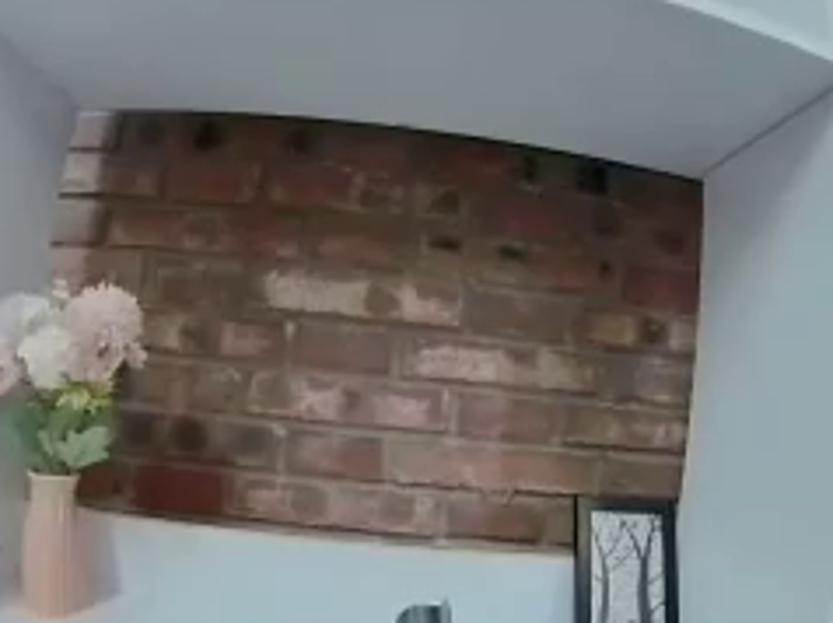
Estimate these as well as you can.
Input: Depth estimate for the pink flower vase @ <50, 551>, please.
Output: ~39.8 cm
